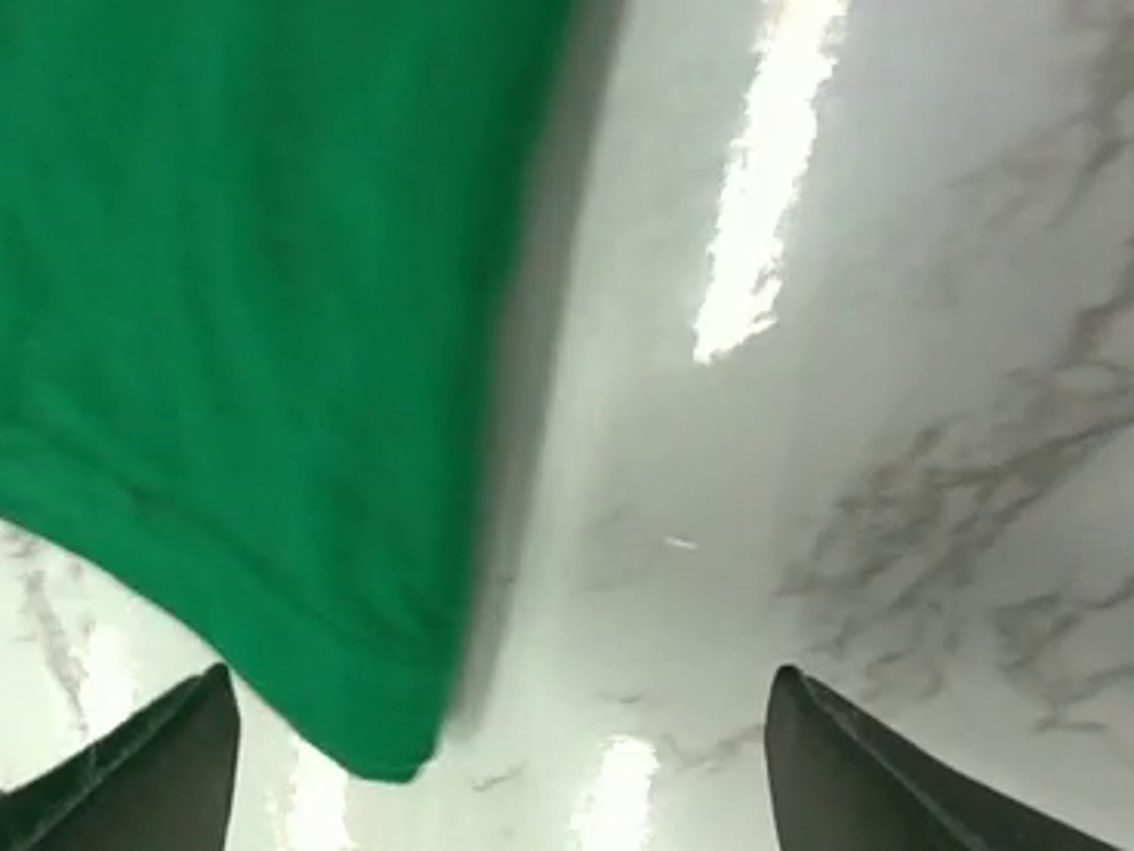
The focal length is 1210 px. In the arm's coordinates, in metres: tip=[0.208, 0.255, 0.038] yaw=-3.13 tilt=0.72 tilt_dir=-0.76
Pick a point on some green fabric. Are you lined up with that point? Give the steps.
Green fabric: pixel (72, 134)
Where the gripper would land, going straight down: (605, 618)
Offset right in the picture ≈ -0.090 m
Offset up in the picture ≈ 0.063 m
Picture right, in the arm's axes = (cos(yaw), sin(yaw)) = (cos(-3.13), sin(-3.13)) = (-1.000, -0.012)
Picture up, in the arm's axes = (-sin(yaw), cos(yaw)) = (0.012, -1.000)
Move = offset right × picture right + offset up × picture up = -0.090 × (-1.000, -0.012) + 0.063 × (0.012, -1.000) = (0.091, -0.062) m
New position = tip + move = (0.208, 0.255) + (0.091, -0.062) = (0.299, 0.193) m
Distance to move = √(0.091² + (-0.062)²) = 0.110 m
Lined up (within 0.02 m)? 0.110 ≥ 0.02, so no
